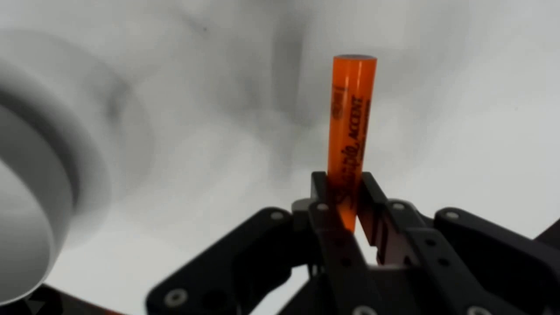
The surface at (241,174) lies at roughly 255 mm from the camera.
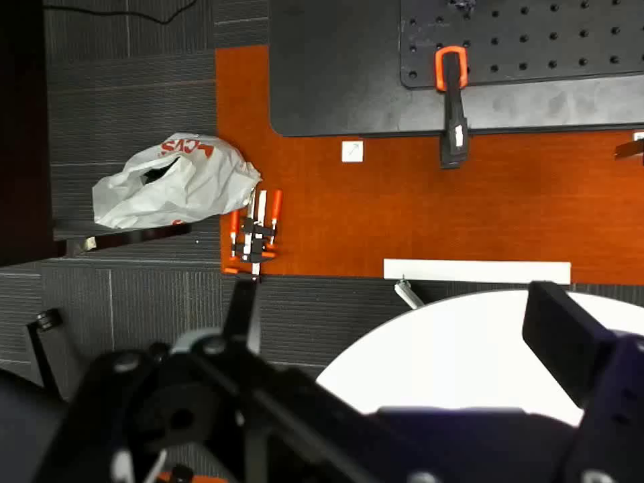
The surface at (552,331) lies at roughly 145 mm from the camera.
